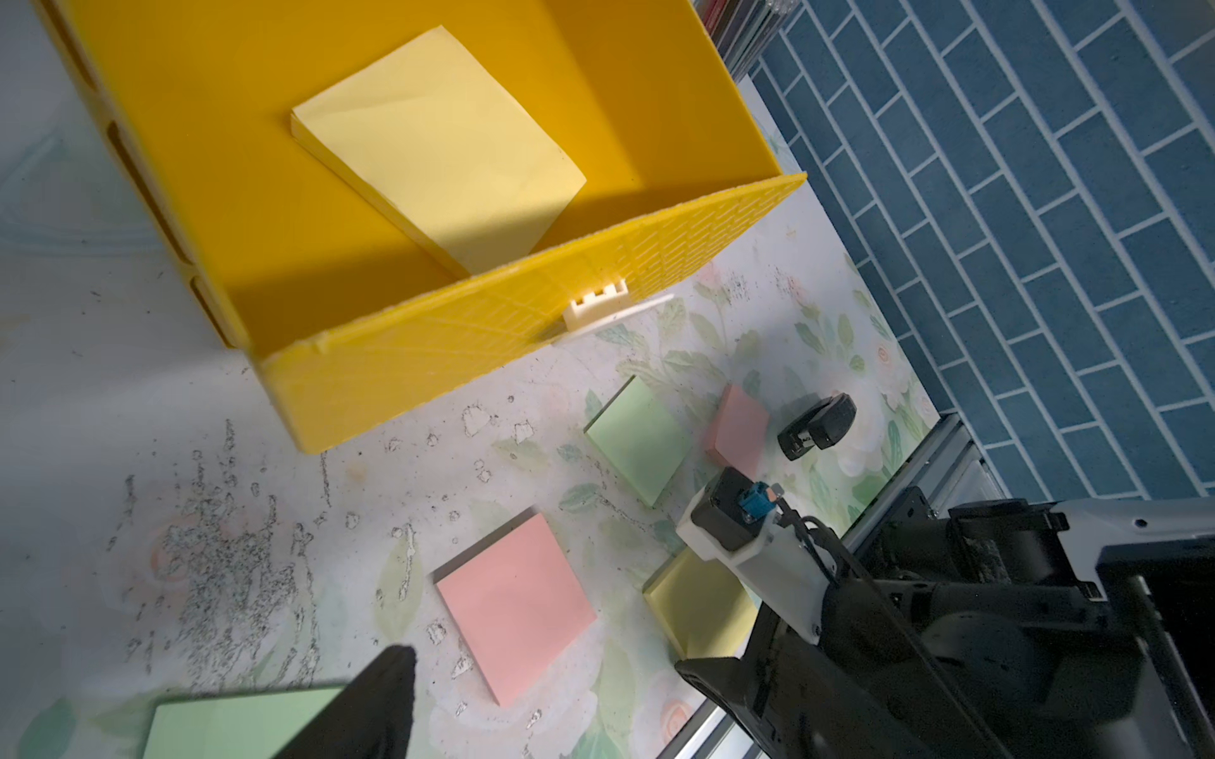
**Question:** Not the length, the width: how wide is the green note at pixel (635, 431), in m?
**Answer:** 0.080 m

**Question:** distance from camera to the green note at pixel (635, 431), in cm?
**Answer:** 36.0 cm

